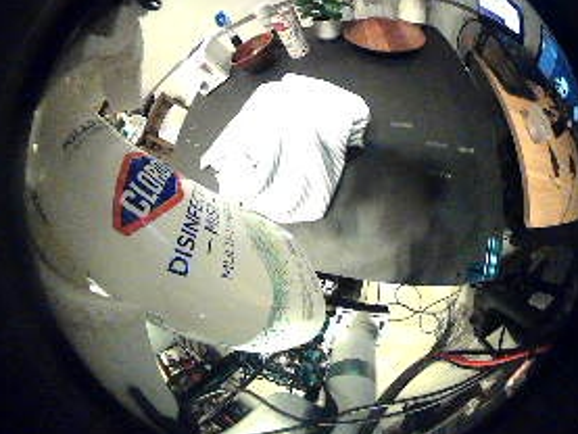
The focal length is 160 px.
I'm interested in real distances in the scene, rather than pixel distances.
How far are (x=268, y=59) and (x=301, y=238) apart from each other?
585 millimetres

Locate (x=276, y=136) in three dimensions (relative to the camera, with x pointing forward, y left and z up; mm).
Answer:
(313, 31, 172)

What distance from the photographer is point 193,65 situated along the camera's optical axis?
38.1cm

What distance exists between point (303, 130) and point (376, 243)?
0.253m

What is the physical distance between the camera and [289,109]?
302 mm

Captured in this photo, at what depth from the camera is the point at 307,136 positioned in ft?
0.854

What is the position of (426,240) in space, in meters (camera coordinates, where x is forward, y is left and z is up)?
(0.222, -0.246, -0.055)

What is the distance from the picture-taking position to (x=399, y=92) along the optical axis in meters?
0.237

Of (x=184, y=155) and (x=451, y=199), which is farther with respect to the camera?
(x=184, y=155)

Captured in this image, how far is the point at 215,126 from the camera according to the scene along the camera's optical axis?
1.600 feet

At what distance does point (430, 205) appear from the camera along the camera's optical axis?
0.718ft

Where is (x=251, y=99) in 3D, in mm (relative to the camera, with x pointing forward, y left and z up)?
(399, 129, 356)

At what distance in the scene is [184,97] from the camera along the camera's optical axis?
3.224ft

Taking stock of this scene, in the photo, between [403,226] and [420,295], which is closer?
[403,226]

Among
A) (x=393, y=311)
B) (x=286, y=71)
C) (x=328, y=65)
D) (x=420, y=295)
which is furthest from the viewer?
(x=393, y=311)

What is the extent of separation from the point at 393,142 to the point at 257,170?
29.5 centimetres

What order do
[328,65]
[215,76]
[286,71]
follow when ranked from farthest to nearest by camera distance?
[215,76], [286,71], [328,65]

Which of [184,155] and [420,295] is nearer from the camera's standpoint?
[184,155]

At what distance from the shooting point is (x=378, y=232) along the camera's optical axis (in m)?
0.263

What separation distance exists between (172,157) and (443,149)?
98.2 cm

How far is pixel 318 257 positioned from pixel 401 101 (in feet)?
1.310

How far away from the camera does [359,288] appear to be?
2.249ft

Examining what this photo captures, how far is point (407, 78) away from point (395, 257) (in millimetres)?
436
